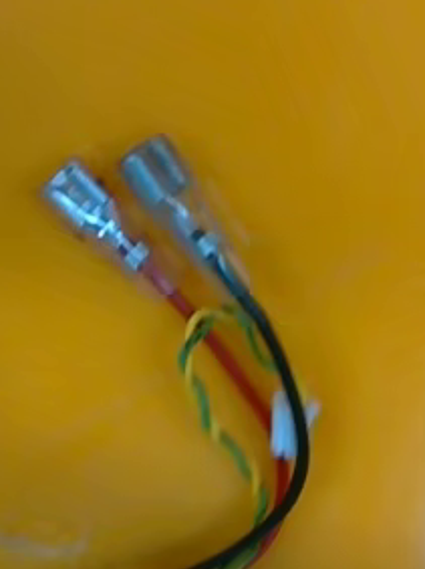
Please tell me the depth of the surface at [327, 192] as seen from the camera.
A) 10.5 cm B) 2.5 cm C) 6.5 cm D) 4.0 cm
A
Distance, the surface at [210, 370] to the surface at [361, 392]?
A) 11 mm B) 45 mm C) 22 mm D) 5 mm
C
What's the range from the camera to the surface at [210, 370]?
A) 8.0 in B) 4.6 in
B
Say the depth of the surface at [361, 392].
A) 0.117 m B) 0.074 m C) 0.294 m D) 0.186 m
A
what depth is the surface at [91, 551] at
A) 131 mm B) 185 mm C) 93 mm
A
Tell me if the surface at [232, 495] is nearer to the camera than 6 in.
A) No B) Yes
B
